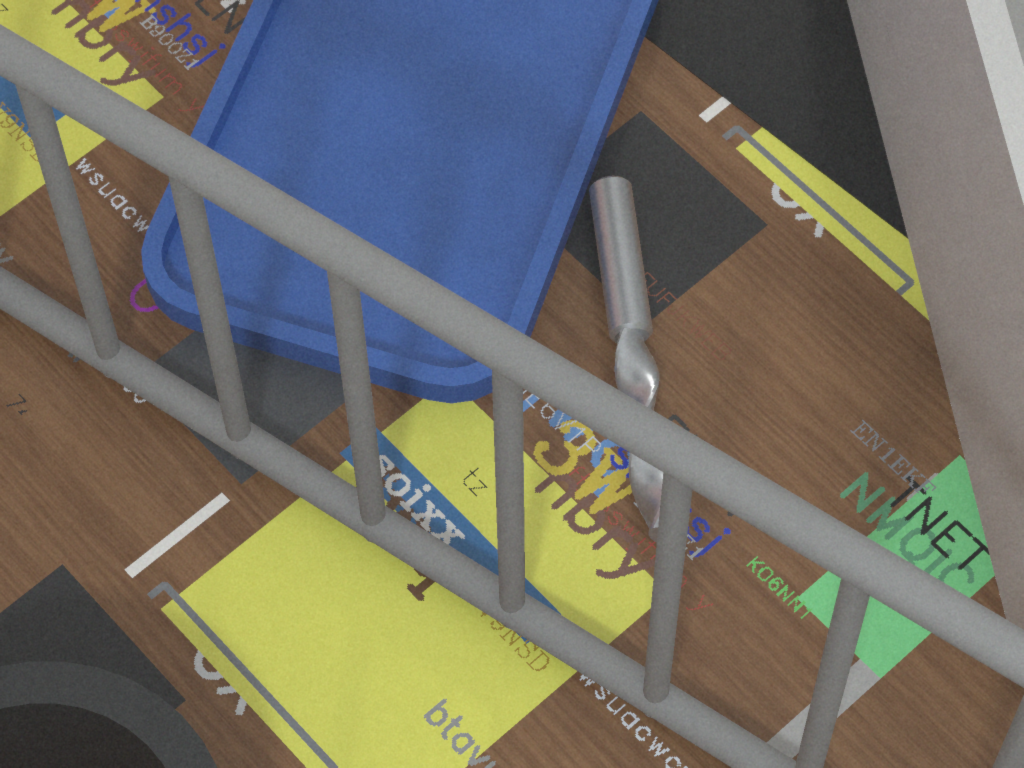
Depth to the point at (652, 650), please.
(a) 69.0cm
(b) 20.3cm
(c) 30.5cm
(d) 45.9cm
a

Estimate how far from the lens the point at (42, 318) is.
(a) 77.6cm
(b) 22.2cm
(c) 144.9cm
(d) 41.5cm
a

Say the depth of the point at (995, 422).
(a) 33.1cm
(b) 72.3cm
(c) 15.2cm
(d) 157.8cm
b

